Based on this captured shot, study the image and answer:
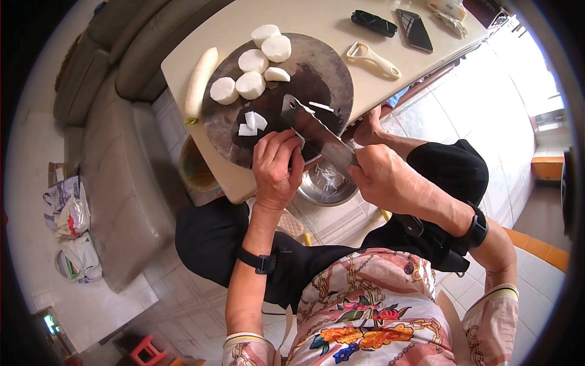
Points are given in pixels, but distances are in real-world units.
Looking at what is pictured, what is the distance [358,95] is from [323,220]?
596 mm

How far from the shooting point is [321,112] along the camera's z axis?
0.303 m

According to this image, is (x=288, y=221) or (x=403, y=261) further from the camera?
(x=288, y=221)

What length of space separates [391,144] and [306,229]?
1.707 feet

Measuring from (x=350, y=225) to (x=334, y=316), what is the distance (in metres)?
0.624

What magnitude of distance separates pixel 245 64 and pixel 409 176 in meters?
0.339

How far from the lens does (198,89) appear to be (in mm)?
338

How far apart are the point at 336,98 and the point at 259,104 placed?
14.3cm

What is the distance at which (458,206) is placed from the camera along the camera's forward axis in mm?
149

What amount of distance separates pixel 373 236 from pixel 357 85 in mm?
373

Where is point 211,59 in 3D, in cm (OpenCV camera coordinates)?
(-19.4, -32.4, 33.9)

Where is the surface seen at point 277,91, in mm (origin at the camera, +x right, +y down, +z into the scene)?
(-25, -190, 315)

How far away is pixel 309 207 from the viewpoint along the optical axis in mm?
840

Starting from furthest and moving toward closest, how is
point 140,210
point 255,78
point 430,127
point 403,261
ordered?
point 430,127, point 140,210, point 403,261, point 255,78

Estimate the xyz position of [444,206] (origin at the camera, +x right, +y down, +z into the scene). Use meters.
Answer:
(0.165, 0.014, 0.152)

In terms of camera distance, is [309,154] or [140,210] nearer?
[309,154]

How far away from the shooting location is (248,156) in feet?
1.095

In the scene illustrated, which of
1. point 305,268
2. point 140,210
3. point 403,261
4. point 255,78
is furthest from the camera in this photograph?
point 140,210

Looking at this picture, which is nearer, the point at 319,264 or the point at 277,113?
the point at 277,113

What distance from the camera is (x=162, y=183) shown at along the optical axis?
2.476ft

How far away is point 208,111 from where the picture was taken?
344mm

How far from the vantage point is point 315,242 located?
2.747 ft

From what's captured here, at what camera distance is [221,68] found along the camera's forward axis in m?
0.333
